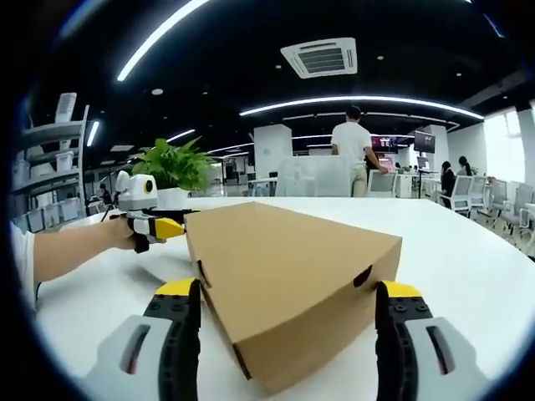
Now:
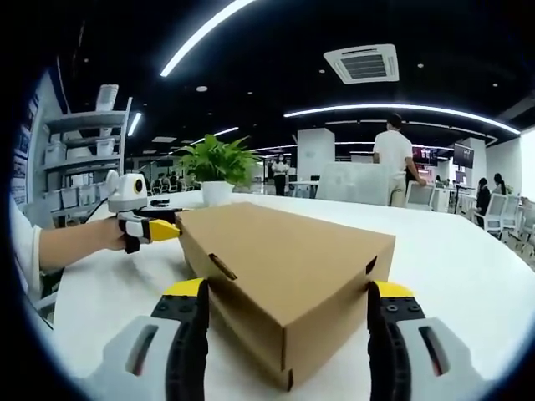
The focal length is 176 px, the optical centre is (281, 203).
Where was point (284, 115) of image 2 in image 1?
[240, 114]
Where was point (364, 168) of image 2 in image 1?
[323, 160]
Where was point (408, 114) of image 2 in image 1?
[366, 105]
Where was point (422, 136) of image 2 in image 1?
[381, 126]
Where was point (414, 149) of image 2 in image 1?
[372, 138]
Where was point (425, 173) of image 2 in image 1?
[385, 161]
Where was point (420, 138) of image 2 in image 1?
[379, 127]
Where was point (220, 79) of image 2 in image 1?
[175, 81]
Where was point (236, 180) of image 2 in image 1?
[191, 185]
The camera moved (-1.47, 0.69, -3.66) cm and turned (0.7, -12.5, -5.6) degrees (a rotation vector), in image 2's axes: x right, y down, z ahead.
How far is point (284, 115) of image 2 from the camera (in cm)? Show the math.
In image 1: (240, 114)
Lens distortion: too large to triangulate
Depth: about 422.5 cm
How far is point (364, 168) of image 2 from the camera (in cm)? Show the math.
In image 1: (323, 160)
Lens distortion: too large to triangulate
Depth: about 98.2 cm
